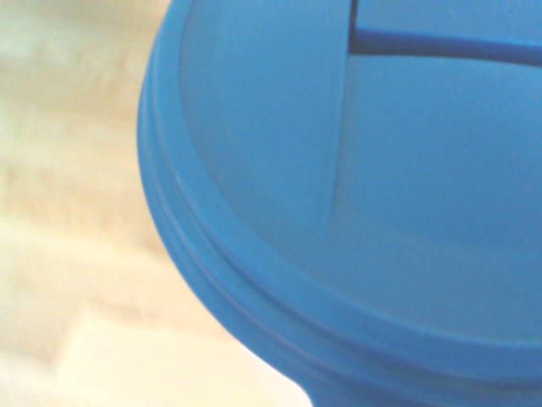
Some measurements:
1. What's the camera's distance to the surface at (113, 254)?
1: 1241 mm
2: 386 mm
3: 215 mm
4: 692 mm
2: 386 mm
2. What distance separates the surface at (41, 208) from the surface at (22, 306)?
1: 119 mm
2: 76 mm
2: 76 mm
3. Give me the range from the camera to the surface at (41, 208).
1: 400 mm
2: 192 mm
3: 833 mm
1: 400 mm
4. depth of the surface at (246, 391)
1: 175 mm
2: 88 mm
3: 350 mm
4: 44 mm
3: 350 mm
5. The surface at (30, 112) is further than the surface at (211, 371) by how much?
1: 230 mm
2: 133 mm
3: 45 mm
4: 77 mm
4: 77 mm
